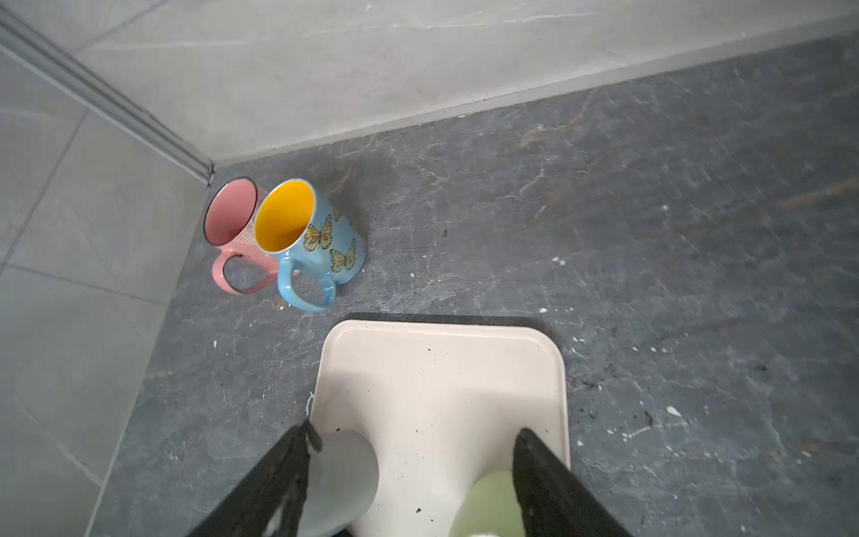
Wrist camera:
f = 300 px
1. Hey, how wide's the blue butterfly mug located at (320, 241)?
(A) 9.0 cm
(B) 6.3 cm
A
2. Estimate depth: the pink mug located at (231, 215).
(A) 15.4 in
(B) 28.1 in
A
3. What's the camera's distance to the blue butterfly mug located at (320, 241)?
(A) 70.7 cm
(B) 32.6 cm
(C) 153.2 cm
B
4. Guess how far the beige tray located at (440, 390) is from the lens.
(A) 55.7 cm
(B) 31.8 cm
B
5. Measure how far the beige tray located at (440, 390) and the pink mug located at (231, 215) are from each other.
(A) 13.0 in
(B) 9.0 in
A
